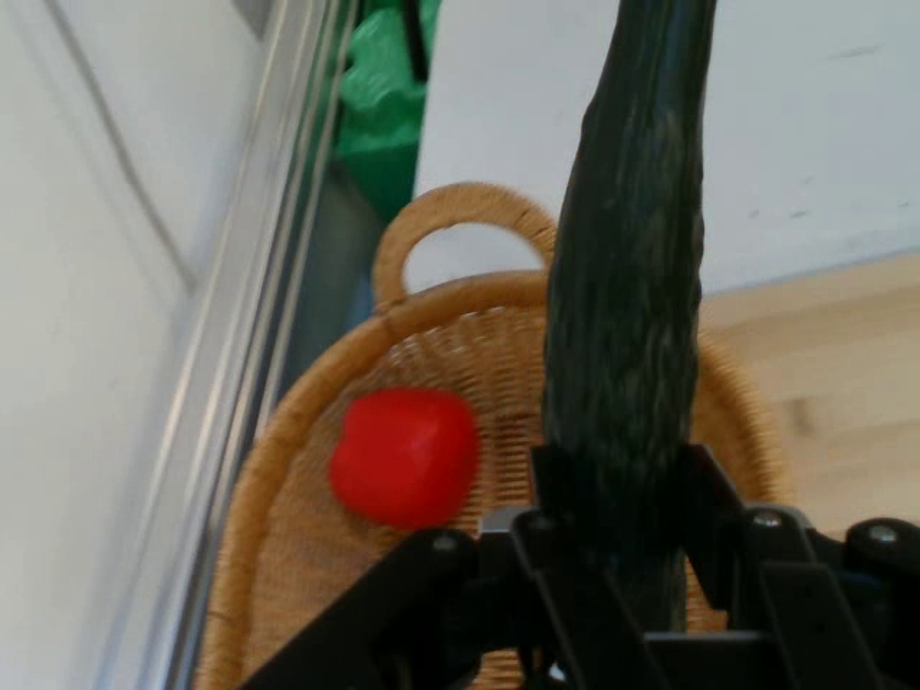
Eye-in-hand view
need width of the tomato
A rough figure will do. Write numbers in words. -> seven centimetres
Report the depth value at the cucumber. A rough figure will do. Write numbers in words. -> sixteen centimetres
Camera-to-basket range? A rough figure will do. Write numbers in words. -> forty-seven centimetres
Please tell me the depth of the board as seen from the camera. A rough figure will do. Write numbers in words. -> forty-four centimetres
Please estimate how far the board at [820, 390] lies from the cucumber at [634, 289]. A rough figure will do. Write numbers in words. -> thirty-one centimetres
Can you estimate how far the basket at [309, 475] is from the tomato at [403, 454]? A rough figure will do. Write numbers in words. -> eight centimetres
